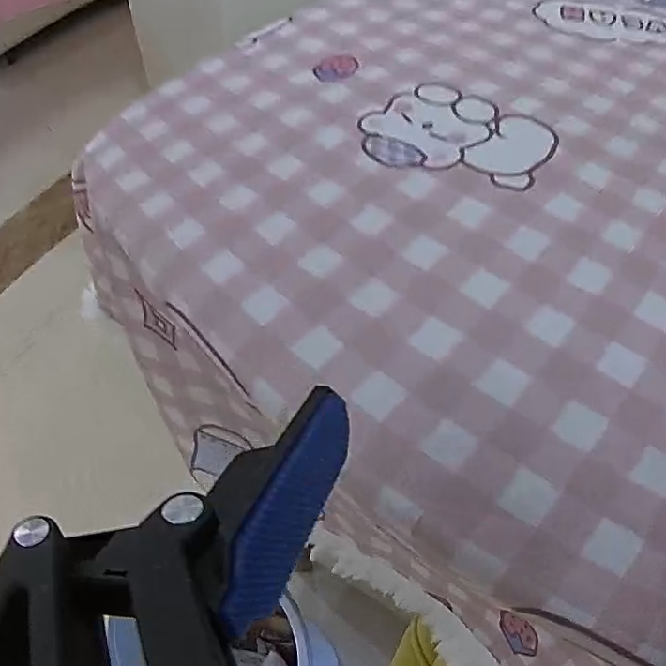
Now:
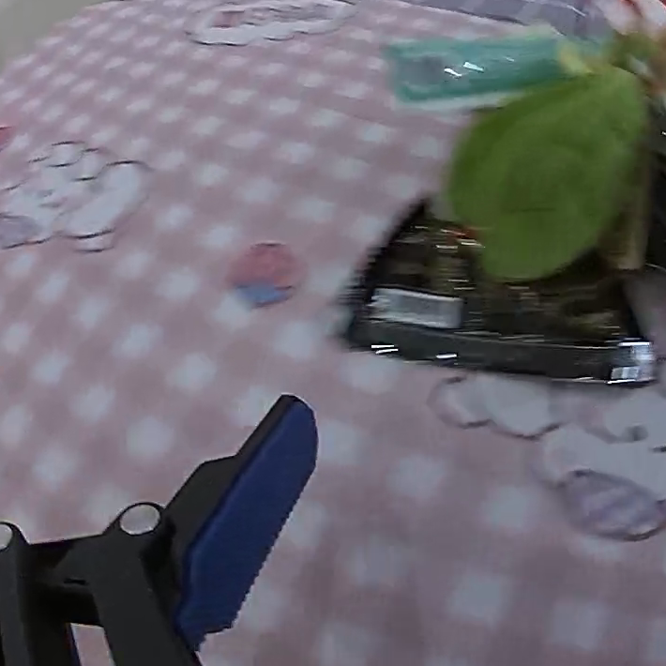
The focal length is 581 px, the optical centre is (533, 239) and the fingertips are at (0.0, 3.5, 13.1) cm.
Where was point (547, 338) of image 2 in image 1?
out of view
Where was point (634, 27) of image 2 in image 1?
out of view
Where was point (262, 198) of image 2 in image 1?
out of view
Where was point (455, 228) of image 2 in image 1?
out of view
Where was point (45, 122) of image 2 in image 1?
[402, 62]
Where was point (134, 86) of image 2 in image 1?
[500, 52]
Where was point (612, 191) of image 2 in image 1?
out of view
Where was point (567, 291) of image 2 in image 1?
out of view
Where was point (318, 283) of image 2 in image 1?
out of view
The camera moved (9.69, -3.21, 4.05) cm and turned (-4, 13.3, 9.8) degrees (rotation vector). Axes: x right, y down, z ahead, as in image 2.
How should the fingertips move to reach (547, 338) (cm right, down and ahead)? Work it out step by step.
Match in image 1: out of view, so can't triangulate
Depth by eye ≈ 16.2 cm
Right of the camera = (x − centre x) × depth / focal length = (547 − 533) × 16.2 / 581 = 0.4 cm
Down from the camera = (y − centre y) × depth / focal length = (338 − 239) × 16.2 / 581 = 2.8 cm
From the fingertips = (right, down, depth) − fingertips = (0.4, 2.8, 16.2) − (0.0, 3.5, 13.1) = (0.4, -0.7, 3.1) cm
If I closed now, would that point be between the fingertips? no
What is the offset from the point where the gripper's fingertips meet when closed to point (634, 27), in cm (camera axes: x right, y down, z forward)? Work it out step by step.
Match in image 1: out of view, so can't triangulate
Depth by eye ≈ 16.8 cm
Right of the camera ≈ 3.1 cm
Down from the camera ≈ -6.5 cm
From the fingertips = (right, down, depth) − fingertips = (3.1, -6.5, 16.8) − (0.0, 3.5, 13.1) = (3.1, -10.0, 3.7) cm
If I closed now, would that point be between the fingertips? no
